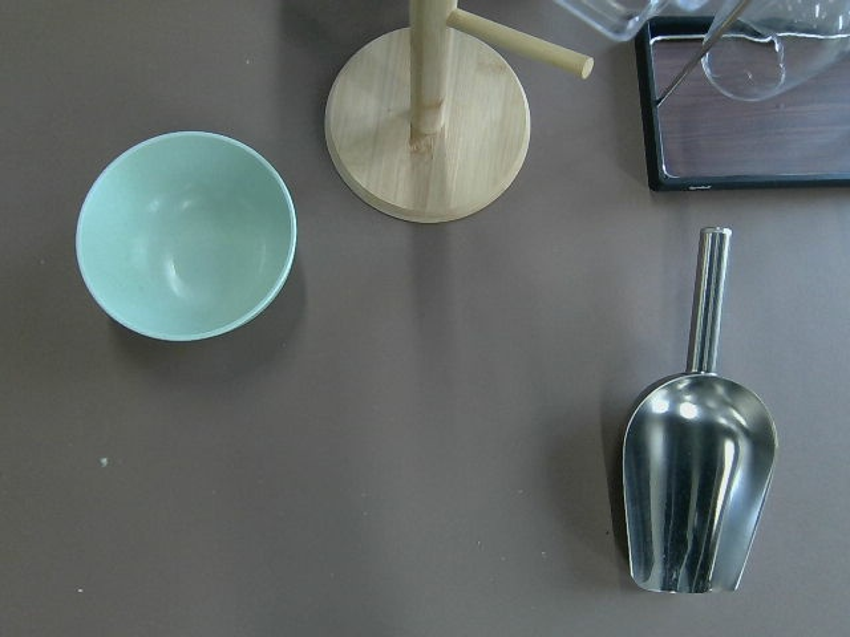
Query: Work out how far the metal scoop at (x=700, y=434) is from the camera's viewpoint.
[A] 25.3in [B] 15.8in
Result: B
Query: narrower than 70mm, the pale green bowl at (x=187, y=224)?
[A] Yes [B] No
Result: B
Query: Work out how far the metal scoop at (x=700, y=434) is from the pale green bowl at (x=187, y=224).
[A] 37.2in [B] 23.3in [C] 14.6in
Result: C
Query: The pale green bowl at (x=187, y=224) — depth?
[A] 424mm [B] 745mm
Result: A
